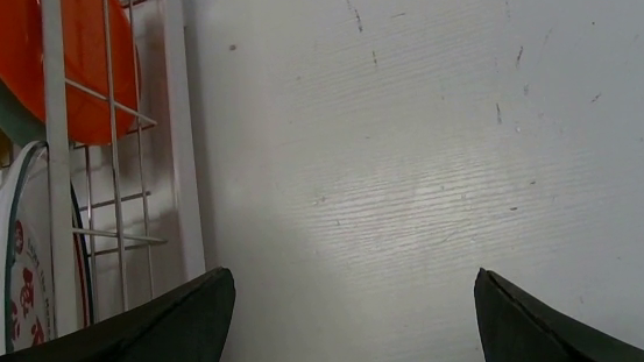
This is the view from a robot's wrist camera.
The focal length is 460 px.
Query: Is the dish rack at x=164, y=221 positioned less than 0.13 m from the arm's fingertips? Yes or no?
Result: no
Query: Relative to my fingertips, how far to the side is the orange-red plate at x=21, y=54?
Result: left: 0.185 m
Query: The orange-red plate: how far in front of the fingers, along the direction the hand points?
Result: about 0.145 m
